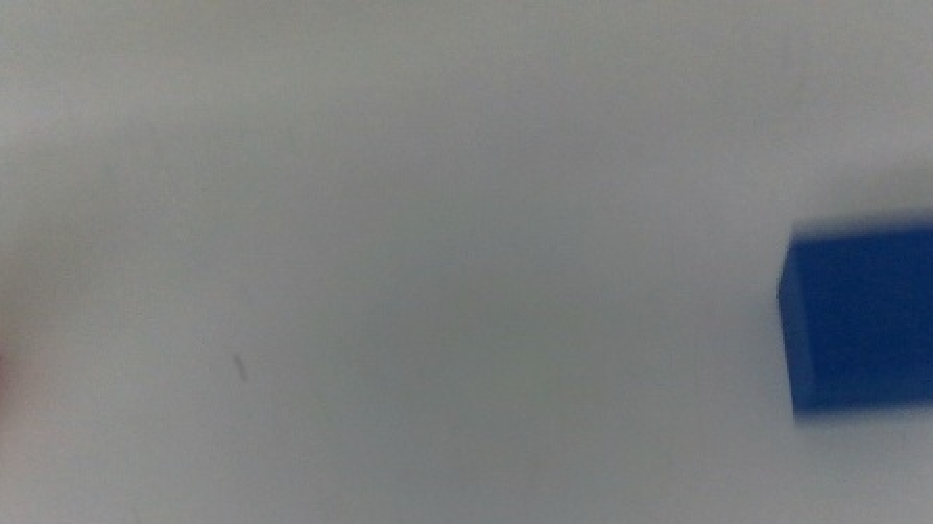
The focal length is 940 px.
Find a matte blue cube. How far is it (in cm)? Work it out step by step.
Location: (883, 316)
Opposite edges: (871, 228), (897, 405)
Size in pixels = √((897 − 871)² + (405 − 228)²) = 179 px
True size ≈ 5.9 cm
Distance from the camera = focal length × true size / size in pixels = 940 × 5.9 / 179 = 31.0 cm
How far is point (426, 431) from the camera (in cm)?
34.6
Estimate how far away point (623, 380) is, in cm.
33.9
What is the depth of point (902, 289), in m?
0.283
